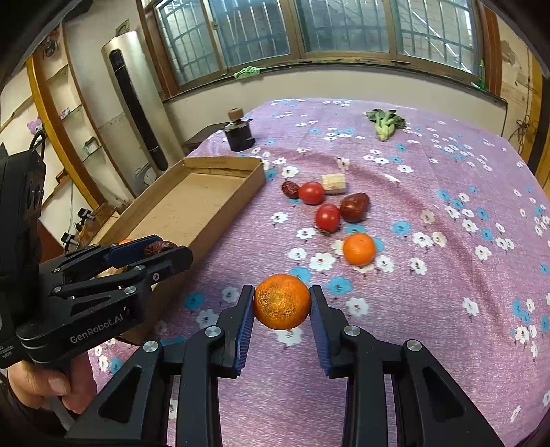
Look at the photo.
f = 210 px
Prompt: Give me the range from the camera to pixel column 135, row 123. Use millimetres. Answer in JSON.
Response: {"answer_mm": 1332}

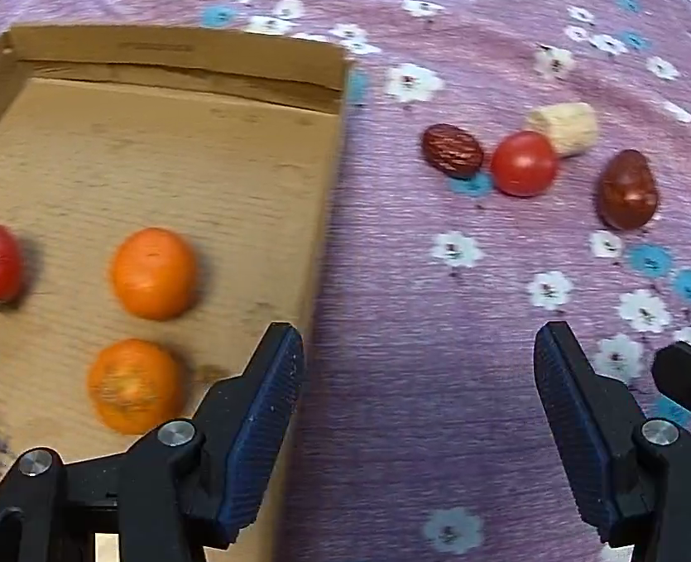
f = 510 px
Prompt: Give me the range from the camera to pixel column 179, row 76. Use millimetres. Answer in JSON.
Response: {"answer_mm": 237}

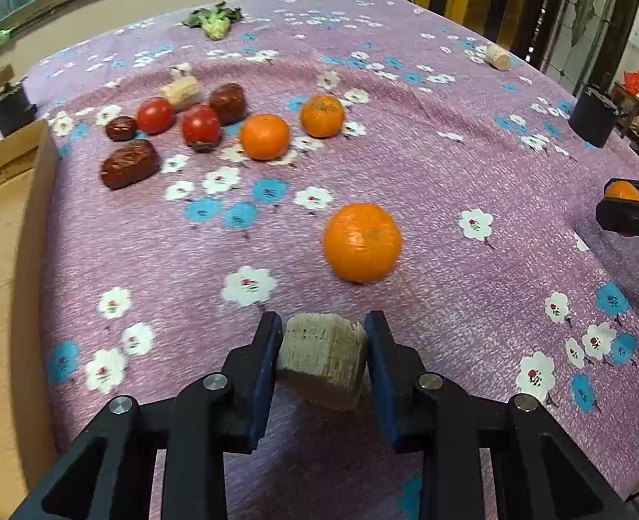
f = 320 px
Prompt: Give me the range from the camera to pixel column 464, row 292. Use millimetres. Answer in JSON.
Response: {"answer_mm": 152}

